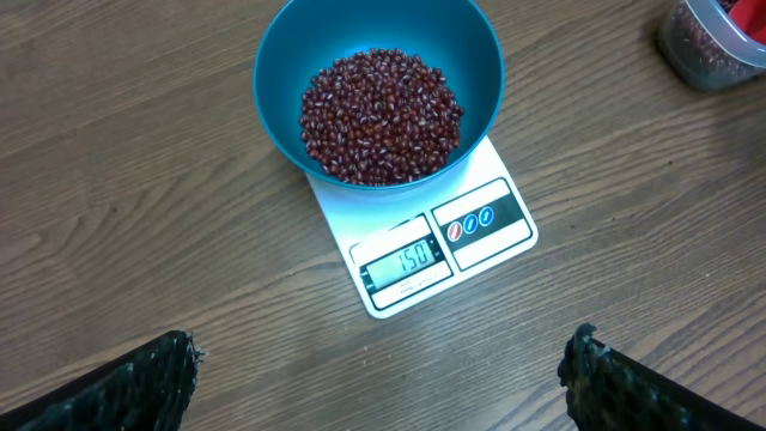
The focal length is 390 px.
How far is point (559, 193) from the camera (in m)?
0.34
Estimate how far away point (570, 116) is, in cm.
35.6
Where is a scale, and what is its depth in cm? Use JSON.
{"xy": [424, 235], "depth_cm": 31.4}
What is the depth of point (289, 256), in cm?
33.3
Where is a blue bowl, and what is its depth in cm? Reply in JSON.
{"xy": [320, 30], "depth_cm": 30.4}
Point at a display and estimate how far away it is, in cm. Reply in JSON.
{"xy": [411, 259], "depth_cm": 31.2}
